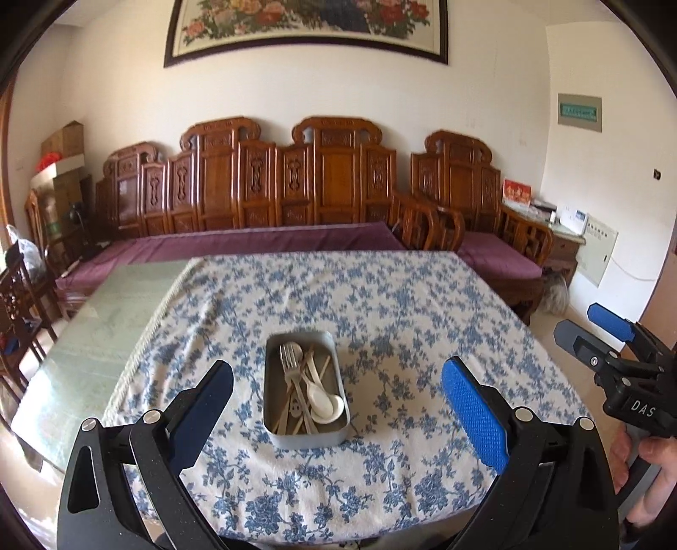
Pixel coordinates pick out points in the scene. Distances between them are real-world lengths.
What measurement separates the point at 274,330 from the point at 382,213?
1155 millimetres

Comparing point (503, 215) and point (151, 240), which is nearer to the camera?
point (151, 240)

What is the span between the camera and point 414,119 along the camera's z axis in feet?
4.312

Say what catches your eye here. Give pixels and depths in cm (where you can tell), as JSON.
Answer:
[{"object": "grey metal tray", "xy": [271, 401]}, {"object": "metal fork", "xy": [289, 360], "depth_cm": 45.3}, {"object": "blue-flowered tablecloth", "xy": [402, 321], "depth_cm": 59.8}, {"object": "white spoon", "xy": [323, 401], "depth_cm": 38.1}]

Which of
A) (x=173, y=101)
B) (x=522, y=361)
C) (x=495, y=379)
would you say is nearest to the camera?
(x=495, y=379)

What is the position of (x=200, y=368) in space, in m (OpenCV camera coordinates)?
(-0.270, 0.158, 0.442)

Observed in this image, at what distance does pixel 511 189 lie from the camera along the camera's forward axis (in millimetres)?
1484

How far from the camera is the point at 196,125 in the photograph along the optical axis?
1.158m

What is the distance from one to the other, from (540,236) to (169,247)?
2123 millimetres

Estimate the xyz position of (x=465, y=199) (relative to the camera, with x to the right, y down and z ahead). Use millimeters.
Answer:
(838, -579, 1497)

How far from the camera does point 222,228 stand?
1.409 meters

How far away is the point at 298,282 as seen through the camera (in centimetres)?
71.9

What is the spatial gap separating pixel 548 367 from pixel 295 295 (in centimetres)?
67.1

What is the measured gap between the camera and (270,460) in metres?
0.308

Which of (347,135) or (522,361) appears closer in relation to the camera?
(522,361)

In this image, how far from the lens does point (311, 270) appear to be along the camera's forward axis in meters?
0.785

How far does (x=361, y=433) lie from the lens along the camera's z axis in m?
0.358

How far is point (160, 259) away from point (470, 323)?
133.3 cm
